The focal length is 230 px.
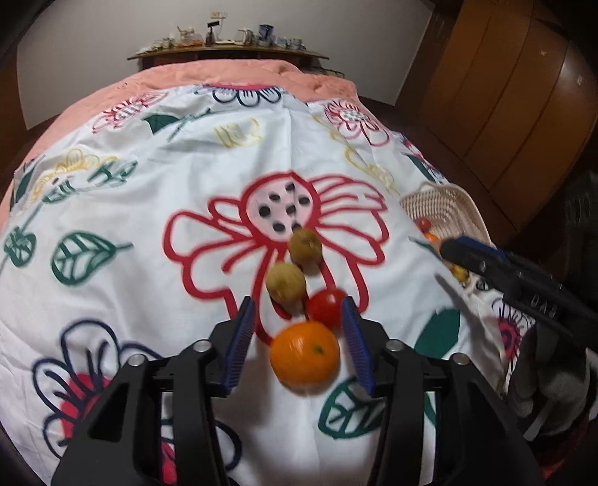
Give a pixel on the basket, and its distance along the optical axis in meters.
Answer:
[437,202], 0.349 meters

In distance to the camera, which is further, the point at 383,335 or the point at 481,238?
the point at 481,238

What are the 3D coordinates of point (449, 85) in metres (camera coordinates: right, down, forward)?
(1.365, -1.437, 1.347)

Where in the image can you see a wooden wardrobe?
[505,94]

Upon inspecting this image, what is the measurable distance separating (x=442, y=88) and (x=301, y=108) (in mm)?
2056

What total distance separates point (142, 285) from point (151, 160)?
15.1cm

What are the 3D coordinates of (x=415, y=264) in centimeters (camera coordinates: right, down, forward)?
(9.8, 1.5, 17.2)

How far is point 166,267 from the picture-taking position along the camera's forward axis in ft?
0.45

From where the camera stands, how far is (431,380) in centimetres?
6.1

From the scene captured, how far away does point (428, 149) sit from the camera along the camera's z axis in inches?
72.33

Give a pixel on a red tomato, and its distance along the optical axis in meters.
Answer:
(325, 307), 0.137 meters

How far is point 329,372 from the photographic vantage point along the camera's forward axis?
11.4 cm

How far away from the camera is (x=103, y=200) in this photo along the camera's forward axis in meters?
0.14

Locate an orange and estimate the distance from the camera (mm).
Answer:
(305, 353), 112 mm

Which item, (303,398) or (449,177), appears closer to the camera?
(303,398)

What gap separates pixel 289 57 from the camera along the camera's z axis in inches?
66.99

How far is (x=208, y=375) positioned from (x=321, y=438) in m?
0.09

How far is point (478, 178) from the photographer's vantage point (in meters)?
1.36

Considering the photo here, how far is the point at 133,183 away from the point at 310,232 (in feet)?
0.56

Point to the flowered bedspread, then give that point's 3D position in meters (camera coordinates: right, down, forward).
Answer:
(150, 187), at (-0.133, -0.052, 0.173)

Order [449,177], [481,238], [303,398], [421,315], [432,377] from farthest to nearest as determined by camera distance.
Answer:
[449,177] → [481,238] → [421,315] → [303,398] → [432,377]

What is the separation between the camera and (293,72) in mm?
852
